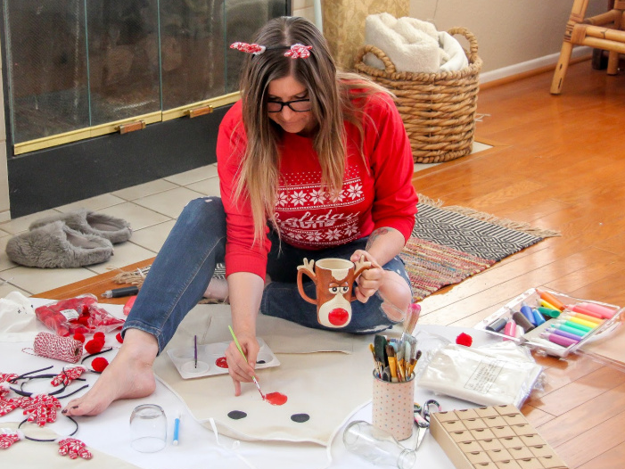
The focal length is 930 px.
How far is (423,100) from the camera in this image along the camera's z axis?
322 cm

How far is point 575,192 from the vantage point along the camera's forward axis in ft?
10.1

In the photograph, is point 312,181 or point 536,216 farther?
point 536,216

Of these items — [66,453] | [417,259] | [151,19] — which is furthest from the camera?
[151,19]

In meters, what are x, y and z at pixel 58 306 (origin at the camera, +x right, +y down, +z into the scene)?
(-0.60, 0.17, 2.19)

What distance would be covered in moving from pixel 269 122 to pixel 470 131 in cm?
174

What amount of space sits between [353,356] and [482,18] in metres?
2.59

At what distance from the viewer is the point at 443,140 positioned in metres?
3.31

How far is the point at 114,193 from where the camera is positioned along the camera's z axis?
3.06 metres

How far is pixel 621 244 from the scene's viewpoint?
8.72 ft

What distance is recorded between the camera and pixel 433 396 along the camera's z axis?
6.07ft

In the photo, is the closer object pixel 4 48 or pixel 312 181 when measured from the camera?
pixel 312 181

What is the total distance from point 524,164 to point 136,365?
198 centimetres

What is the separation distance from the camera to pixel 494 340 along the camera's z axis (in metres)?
2.10

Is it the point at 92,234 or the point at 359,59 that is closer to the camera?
the point at 92,234

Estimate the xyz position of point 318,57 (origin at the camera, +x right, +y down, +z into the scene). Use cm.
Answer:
(1, -33, 172)

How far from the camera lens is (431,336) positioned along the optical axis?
6.90ft

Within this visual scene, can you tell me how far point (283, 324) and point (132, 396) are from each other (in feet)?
1.47

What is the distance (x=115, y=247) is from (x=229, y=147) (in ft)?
2.85

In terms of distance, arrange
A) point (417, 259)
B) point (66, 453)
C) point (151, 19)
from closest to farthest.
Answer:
point (66, 453)
point (417, 259)
point (151, 19)

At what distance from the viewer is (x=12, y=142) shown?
9.06ft

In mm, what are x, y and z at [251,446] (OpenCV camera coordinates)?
(-110, 383, 1679)

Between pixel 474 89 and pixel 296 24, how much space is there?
1726mm
